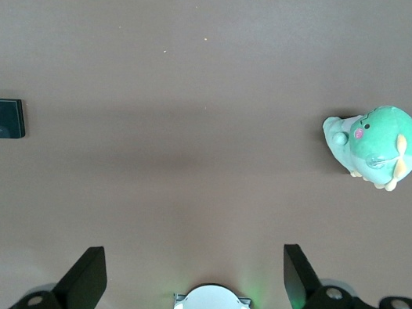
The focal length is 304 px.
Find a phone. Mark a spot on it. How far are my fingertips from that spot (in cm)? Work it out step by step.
Where the fingertips would meet: pixel (194, 250), depth ~ 16.4 cm
Phone: pixel (3, 119), depth ~ 63.2 cm
Ahead = object depth - fingertip depth = 63.2 - 16.4 = 46.8 cm
Right of the fingertips ~ -43.4 cm
Down from the fingertips ~ -10.4 cm
Total distance = sqrt(ahead**2 + right**2 + down**2) = sqrt(46.8**2 + (-43.4)**2 + (-10.4)**2) = 64.7 cm
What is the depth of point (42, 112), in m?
0.643
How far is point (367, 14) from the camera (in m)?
0.564
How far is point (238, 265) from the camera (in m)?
0.721
